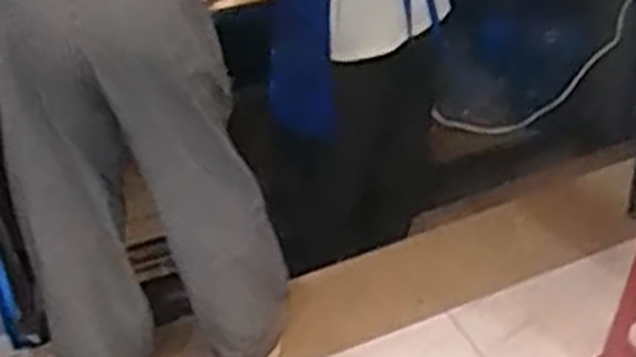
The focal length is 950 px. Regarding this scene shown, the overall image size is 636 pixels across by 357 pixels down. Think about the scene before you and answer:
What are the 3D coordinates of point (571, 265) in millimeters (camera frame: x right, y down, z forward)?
(557, 192, 2055)

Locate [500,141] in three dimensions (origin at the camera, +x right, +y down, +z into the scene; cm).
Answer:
(53.9, -10.9, 278.3)

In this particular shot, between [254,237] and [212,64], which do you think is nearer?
[212,64]

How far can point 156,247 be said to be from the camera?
2.37m

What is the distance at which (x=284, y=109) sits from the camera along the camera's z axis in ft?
6.81

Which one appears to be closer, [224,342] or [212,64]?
[212,64]

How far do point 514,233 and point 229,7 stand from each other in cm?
80.5

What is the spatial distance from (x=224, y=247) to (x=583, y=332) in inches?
29.76

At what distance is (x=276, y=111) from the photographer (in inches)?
81.91

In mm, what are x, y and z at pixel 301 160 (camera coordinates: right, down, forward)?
(-37, -42, 2190)

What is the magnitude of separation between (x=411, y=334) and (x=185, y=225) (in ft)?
1.72

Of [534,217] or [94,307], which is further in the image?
[534,217]

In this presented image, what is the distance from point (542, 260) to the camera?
208.5cm

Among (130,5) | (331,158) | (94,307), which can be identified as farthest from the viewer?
(331,158)

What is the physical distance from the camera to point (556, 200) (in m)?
2.19

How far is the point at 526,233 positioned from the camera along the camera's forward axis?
214.0cm

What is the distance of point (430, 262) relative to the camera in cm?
211.2

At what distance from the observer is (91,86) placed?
1.60 metres

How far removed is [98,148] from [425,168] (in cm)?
87.3

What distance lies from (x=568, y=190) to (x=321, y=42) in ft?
2.30

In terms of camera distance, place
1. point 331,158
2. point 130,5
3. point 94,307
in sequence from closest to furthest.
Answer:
point 130,5, point 94,307, point 331,158

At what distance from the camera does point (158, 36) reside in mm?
1595

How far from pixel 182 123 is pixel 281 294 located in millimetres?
456
